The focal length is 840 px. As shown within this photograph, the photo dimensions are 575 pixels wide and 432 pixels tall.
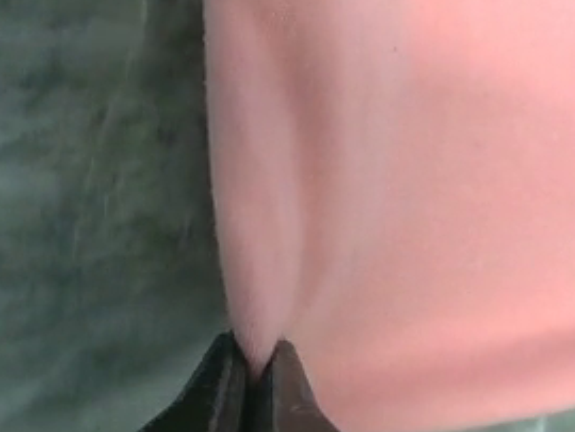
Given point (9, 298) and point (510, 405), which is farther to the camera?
point (510, 405)

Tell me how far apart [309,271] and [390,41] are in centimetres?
4.9

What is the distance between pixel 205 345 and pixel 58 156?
5.7 centimetres

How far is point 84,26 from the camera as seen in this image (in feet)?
0.498

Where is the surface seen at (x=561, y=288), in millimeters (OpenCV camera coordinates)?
(67, 18, 204)

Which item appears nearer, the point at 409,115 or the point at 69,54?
the point at 69,54

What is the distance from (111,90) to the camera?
158 millimetres

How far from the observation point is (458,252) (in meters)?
0.190

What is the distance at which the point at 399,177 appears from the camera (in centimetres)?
17.9

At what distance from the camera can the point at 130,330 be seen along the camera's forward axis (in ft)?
0.581

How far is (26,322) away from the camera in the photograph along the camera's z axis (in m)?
0.164

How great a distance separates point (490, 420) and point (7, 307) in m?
0.123

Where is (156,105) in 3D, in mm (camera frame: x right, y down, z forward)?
(-25, -21, 163)

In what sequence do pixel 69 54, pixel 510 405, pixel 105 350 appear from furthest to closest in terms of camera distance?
pixel 510 405
pixel 105 350
pixel 69 54

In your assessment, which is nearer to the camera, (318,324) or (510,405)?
(318,324)

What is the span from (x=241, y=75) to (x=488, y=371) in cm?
9.6

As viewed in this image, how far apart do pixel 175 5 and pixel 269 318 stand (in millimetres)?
62

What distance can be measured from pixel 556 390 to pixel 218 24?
0.420 feet

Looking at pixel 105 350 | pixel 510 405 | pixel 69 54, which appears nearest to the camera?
pixel 69 54

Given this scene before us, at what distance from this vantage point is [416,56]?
17.4cm

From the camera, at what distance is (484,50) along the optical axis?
181mm

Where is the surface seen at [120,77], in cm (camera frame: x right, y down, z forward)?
(-3.1, -2.6, 15.8)

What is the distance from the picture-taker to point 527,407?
0.212 m
